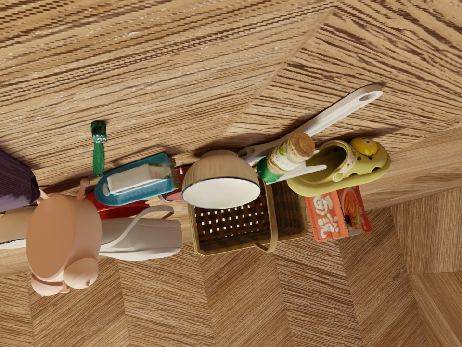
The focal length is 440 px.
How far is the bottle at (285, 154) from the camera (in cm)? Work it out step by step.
Opposite edges: (260, 178), (311, 138)
Real size across the view ≈ 9.3 cm
Size in pixels = sqrt((311 - 260)^2 + (178 - 138)^2) = 65 px
Distance from the camera = focal length * real size / size in pixels = 440 * 9.3 / 65 = 63.0 cm
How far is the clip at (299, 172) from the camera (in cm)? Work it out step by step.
Opposite edges: (266, 182), (326, 166)
Real size across the view ≈ 10.0 cm
Size in pixels = sqrt((326 - 266)^2 + (182 - 166)^2) = 62 px
Distance from the camera = focal length * real size / size in pixels = 440 * 10.0 / 62 = 71.0 cm
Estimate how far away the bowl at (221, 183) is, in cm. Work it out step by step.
Opposite edges: (181, 188), (260, 188)
Real size across the view ≈ 12.0 cm
Size in pixels = 260 - 181 = 79 px
Distance from the camera = focal length * real size / size in pixels = 440 * 12.0 / 79 = 66.8 cm
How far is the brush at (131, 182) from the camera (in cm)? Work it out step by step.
Opposite edges: (94, 193), (174, 170)
Real size across the view ≈ 12.0 cm
Size in pixels = sqrt((174 - 94)^2 + (193 - 170)^2) = 83 px
Distance from the camera = focal length * real size / size in pixels = 440 * 12.0 / 83 = 63.6 cm
